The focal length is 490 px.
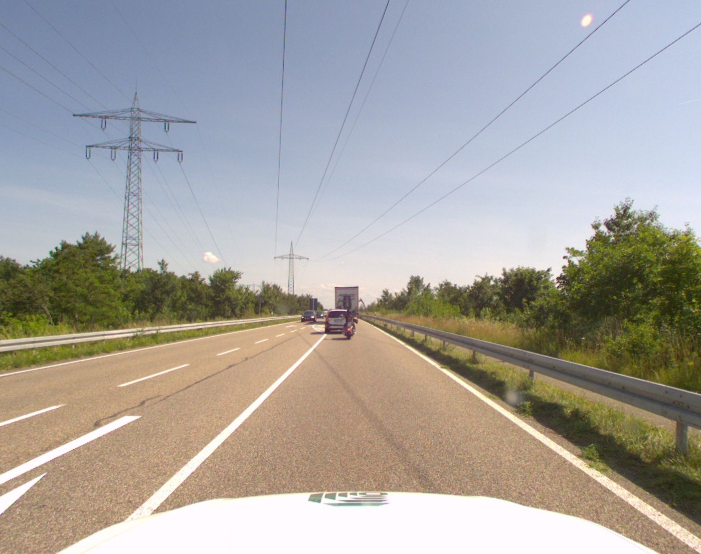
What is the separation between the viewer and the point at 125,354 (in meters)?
17.1

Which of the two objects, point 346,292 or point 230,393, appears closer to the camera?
point 230,393

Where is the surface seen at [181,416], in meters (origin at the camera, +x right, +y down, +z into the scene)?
(-2.42, 1.98, 6.78)

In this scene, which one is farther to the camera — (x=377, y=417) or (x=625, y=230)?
(x=625, y=230)

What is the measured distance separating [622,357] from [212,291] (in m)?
47.7

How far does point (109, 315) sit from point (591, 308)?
25548 mm

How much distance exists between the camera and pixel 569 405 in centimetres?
681

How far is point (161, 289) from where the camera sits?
4000 cm

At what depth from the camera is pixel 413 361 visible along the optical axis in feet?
45.7

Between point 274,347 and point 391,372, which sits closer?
point 391,372

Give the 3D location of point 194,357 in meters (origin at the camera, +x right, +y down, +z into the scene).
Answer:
(-5.20, 2.65, 15.89)

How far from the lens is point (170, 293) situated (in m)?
39.3

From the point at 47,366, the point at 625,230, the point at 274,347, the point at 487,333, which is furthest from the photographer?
the point at 625,230

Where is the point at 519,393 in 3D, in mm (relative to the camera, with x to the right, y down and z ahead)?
(2844, 1960, 8172)

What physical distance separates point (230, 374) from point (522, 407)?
6.89 m

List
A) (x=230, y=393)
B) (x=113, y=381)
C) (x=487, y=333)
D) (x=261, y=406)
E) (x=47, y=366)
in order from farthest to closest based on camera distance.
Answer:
(x=487, y=333)
(x=47, y=366)
(x=113, y=381)
(x=230, y=393)
(x=261, y=406)

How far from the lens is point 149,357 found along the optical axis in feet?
52.9

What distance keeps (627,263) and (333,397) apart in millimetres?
11845

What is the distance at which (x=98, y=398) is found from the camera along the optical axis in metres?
8.36

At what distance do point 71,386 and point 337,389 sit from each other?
5.58 m

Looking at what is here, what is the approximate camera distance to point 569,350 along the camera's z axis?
1402 centimetres

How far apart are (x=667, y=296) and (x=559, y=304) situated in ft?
10.1

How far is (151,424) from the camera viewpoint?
248 inches
